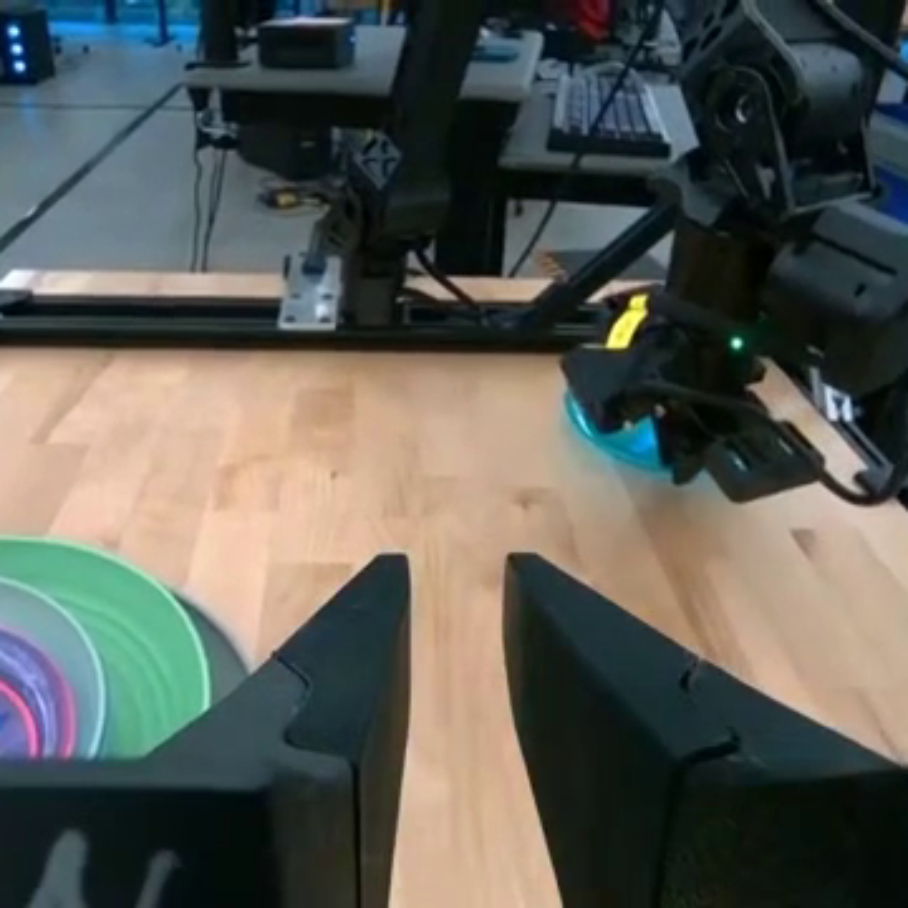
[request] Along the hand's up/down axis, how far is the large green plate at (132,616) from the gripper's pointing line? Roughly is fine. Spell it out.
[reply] Down: one hundred fifty-one millimetres.
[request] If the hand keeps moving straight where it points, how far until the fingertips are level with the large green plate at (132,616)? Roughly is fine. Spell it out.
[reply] Two hundred fifty-one millimetres.
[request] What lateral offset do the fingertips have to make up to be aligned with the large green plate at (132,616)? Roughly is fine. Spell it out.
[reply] Left: one hundred thirty-three millimetres.
